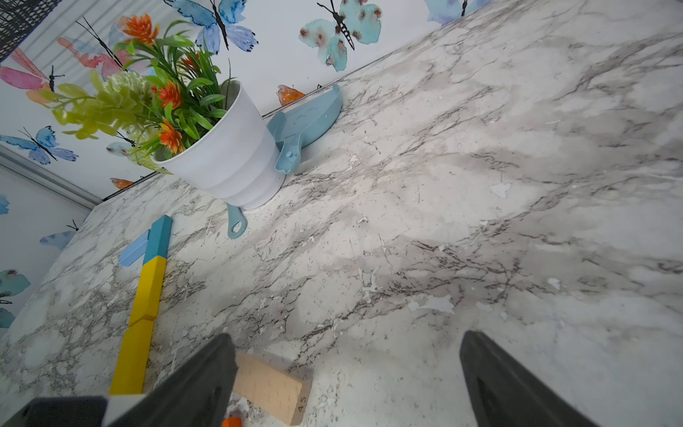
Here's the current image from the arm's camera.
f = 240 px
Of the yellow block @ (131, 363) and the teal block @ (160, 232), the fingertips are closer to the yellow block.
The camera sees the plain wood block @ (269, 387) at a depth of 187 millimeters.
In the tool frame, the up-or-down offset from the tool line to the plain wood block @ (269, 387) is 110 millimeters down.
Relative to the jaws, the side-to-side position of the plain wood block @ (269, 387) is 59 millimeters to the left.
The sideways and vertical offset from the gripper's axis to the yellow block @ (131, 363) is 232 millimeters to the left and 166 millimeters down.
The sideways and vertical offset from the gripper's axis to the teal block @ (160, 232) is 301 millimeters to the left and 113 millimeters down.
